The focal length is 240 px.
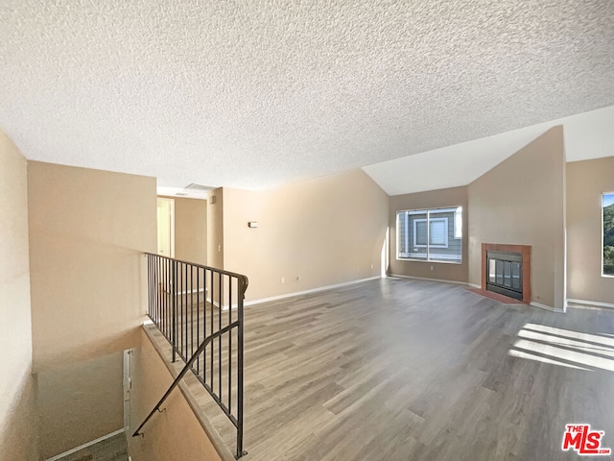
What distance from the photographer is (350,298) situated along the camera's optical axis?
5633mm

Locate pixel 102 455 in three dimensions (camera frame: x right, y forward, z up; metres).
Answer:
(-3.50, 4.14, -3.85)

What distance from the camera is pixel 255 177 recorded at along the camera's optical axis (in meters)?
3.95

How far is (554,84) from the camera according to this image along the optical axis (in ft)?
4.72

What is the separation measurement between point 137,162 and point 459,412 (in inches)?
170

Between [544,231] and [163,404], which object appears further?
[544,231]

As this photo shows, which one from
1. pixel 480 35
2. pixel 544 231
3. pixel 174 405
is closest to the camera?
pixel 480 35

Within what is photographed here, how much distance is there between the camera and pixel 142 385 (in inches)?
141

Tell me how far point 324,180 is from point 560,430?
18.8 feet

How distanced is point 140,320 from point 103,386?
1.52 meters

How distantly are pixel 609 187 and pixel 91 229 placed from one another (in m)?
9.37

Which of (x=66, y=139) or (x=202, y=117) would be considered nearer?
(x=202, y=117)

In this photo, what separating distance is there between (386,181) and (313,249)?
12.4ft

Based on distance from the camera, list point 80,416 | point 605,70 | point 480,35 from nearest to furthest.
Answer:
point 480,35 → point 605,70 → point 80,416

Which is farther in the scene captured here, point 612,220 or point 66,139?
point 612,220

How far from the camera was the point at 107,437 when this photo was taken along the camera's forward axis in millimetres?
4262

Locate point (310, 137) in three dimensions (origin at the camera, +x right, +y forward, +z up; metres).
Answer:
(0.03, 2.32, 0.89)

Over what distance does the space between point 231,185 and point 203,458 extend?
3883 mm

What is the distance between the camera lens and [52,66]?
1.29 metres

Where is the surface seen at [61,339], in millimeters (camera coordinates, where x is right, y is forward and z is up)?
(-3328, 3285, -1478)

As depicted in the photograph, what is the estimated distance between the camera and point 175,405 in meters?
2.34

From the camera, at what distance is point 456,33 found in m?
1.06

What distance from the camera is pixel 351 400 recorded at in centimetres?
210
